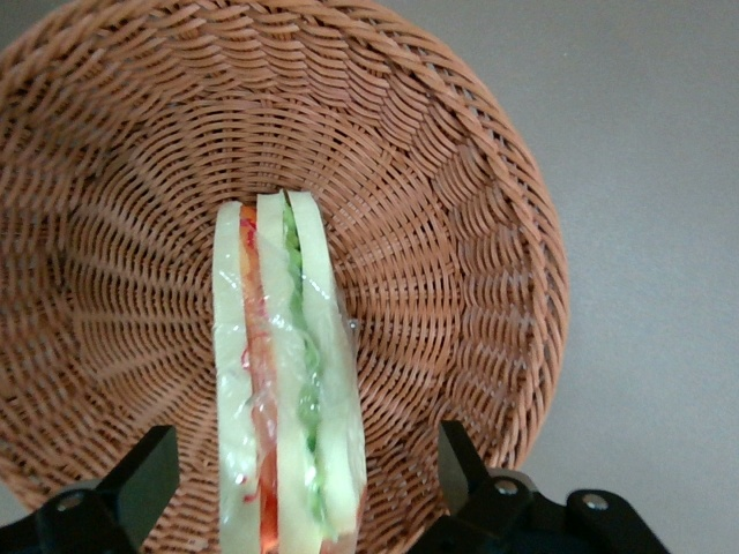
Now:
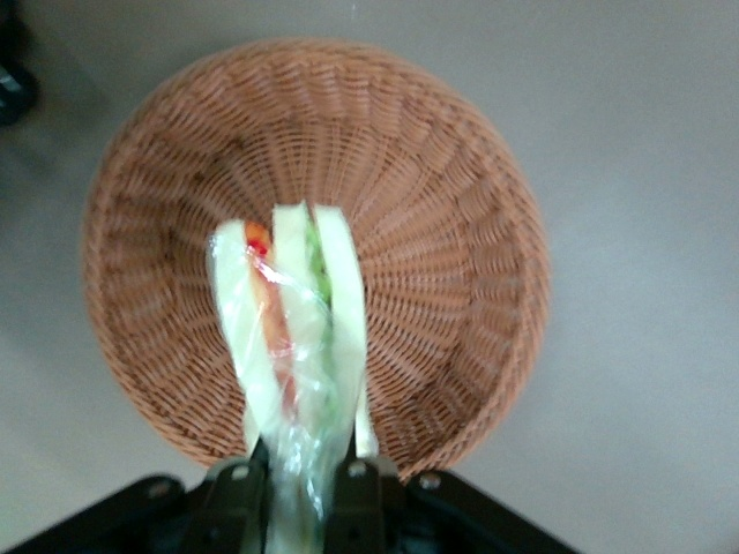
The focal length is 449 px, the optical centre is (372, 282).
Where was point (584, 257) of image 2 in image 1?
[596, 243]
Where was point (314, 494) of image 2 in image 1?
out of view
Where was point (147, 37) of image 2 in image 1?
out of view
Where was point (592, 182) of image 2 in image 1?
[597, 148]
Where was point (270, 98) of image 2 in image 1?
[173, 64]
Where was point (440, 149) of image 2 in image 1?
[403, 114]
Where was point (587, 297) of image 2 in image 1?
[604, 292]
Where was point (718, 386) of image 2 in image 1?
out of view
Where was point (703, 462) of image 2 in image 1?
out of view
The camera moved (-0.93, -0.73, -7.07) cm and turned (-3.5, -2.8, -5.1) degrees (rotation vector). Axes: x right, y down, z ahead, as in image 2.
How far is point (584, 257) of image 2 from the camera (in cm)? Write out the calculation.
Match in image 1: (596, 243)
Lens distortion: small
Corrected for the turn = (596, 243) rotated by (3.5, 2.8, 5.1) degrees = (629, 236)
Parallax in x = 629 - 584 = 45 px
Pixels from centre = 629 - 372 = 257 px
Depth = (focal length · move right - pixels from centre · move ahead) / parallax = (449 · (-0.93) - 257 · (-7.07)) / 45 = (-417.57 - (-1816.99)) / 45 = 1399.42 / 45 = 31.1 cm
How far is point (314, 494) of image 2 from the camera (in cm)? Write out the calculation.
Match in image 1: out of view, so can't triangulate
Depth ≈ 12.1 cm
